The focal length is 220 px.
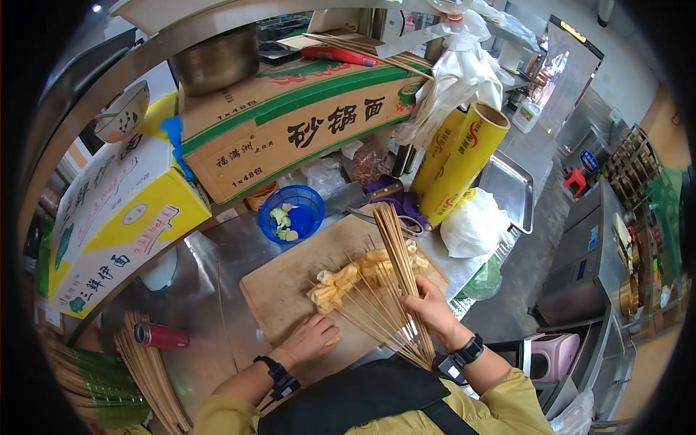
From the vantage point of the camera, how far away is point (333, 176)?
2.283ft

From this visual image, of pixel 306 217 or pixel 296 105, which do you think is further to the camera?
pixel 306 217

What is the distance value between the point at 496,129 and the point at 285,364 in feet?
1.965

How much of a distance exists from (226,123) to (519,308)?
210.5 centimetres

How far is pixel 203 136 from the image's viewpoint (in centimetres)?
21.9

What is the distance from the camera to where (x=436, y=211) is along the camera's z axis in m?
0.580

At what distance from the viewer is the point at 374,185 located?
66.5 cm

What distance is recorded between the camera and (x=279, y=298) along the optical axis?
0.515 metres

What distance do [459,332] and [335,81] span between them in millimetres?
442

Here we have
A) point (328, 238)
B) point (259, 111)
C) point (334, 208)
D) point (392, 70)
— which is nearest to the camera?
point (259, 111)

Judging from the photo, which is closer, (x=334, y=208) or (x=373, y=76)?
(x=373, y=76)

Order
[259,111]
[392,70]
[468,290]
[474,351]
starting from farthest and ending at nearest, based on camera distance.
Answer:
1. [468,290]
2. [392,70]
3. [474,351]
4. [259,111]

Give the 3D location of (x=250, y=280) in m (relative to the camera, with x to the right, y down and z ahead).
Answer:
(-0.275, 0.147, 0.515)

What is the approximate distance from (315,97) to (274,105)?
5.9 centimetres

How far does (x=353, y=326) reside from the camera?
0.500 metres

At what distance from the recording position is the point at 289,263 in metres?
0.555

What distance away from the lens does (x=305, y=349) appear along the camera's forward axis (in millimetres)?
403

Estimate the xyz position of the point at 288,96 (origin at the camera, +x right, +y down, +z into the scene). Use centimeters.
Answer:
(-9.5, -17.4, 26.1)

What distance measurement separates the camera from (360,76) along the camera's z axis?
0.987 ft

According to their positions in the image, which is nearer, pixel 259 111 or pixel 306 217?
pixel 259 111

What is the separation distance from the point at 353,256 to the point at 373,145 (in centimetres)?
32.9

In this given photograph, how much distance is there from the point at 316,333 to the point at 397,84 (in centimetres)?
52.5

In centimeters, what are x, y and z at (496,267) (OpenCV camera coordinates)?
(86.5, 28.0, 117.8)
